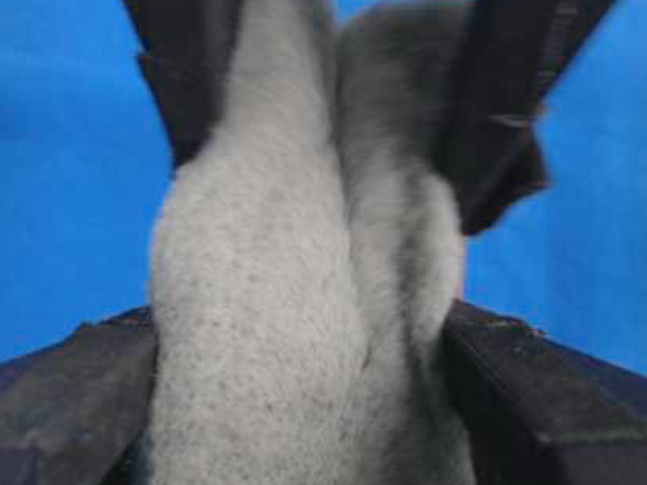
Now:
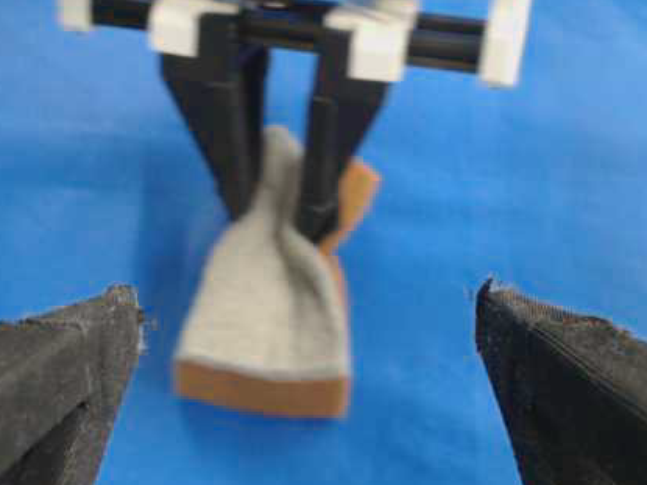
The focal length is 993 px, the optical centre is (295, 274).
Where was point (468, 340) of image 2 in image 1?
hidden
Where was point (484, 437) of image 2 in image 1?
out of view
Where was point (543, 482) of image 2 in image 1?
on the gripper
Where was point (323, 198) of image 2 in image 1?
moved
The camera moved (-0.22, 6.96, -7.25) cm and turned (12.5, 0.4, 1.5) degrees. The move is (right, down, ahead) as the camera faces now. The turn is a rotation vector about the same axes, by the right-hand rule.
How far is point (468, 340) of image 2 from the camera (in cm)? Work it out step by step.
Same point in image 1: hidden, so can't triangulate
Depth by eye: about 36.6 cm
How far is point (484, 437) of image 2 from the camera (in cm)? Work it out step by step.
Same point in image 1: out of view, so can't triangulate
Depth by eye: about 34.6 cm
